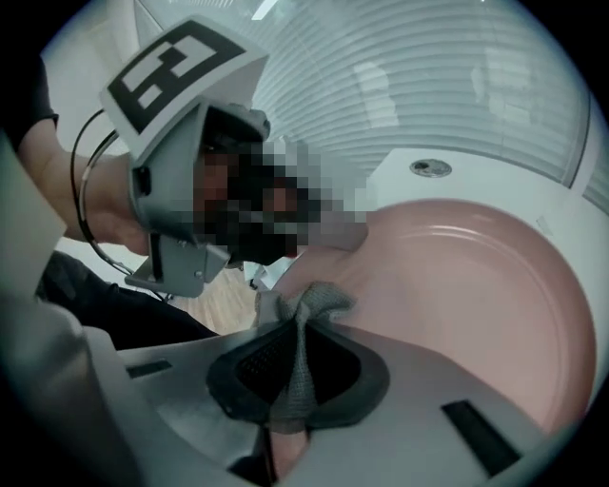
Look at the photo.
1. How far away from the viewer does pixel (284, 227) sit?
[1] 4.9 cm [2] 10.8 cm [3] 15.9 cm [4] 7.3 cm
4
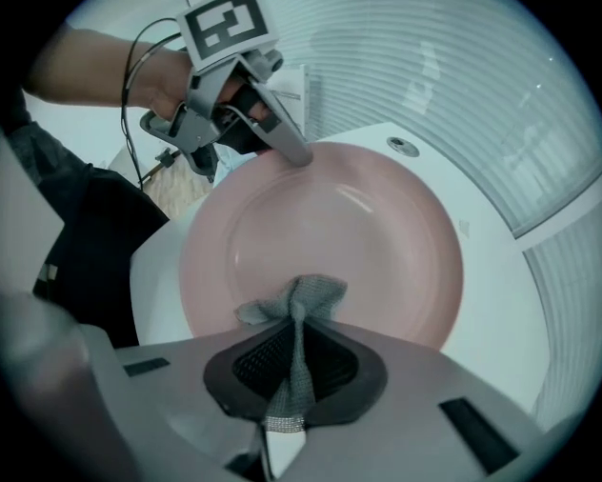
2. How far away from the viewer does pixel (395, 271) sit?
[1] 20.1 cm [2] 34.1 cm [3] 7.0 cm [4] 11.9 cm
4
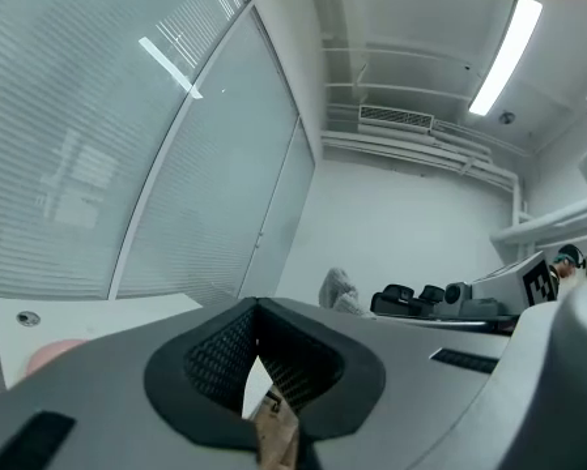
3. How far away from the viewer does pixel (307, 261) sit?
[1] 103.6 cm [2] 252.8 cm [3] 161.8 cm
2
